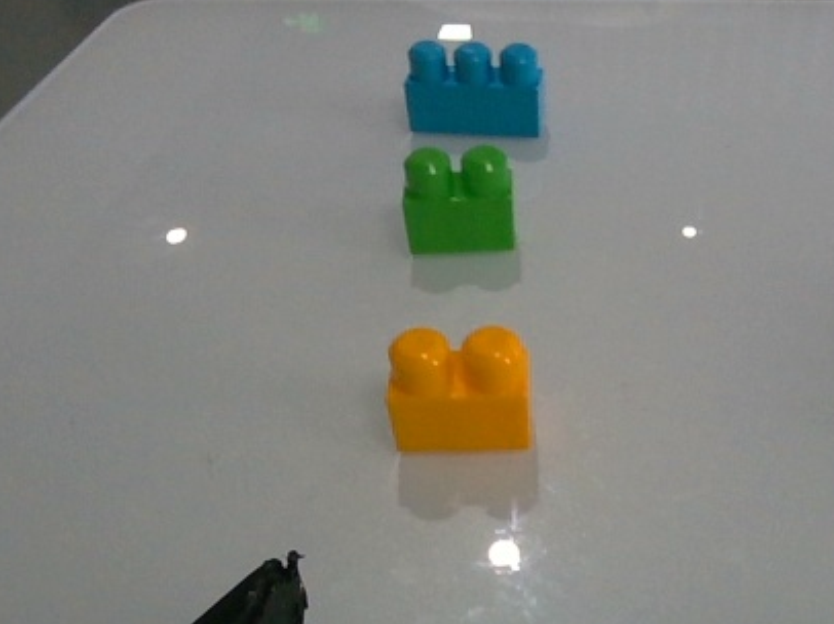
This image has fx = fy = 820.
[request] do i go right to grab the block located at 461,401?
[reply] Nope
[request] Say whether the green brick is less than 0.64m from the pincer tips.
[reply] Yep
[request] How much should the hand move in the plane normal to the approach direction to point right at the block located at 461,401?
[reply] Move the gripper 0.04m to the left and 0.12m down.
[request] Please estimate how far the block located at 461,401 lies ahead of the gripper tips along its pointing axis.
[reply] Estimated 0.23m.
